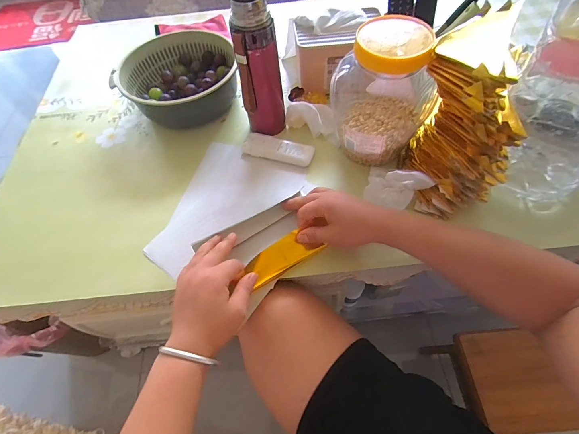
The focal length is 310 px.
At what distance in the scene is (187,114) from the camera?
1.938ft

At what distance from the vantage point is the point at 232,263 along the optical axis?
369 millimetres

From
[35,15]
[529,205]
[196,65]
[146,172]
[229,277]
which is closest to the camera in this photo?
[229,277]

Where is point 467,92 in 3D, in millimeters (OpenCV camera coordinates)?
(197, -137, 340)

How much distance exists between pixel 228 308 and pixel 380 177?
0.315 meters

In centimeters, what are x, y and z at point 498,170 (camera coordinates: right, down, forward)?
(26.1, -5.8, 38.3)

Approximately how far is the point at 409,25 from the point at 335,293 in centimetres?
46.0

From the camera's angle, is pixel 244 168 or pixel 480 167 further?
pixel 244 168

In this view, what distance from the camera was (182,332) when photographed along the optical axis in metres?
0.323

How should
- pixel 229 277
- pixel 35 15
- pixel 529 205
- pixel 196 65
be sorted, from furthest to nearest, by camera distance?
pixel 35 15 → pixel 196 65 → pixel 529 205 → pixel 229 277

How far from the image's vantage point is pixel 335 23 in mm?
579

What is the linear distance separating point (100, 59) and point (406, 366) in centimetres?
114.5

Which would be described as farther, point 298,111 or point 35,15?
point 35,15

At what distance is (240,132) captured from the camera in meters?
0.584

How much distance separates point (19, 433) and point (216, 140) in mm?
566

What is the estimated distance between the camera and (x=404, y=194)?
46.2 centimetres

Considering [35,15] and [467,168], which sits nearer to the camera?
[467,168]

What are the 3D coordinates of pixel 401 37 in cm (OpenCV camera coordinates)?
(13.8, -22.0, 38.1)

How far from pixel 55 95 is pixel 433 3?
792 millimetres

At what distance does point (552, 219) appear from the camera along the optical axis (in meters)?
0.451

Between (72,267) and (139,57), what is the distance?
0.457 m

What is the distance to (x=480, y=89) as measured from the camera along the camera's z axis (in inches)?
12.74

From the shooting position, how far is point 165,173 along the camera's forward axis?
1.820 ft
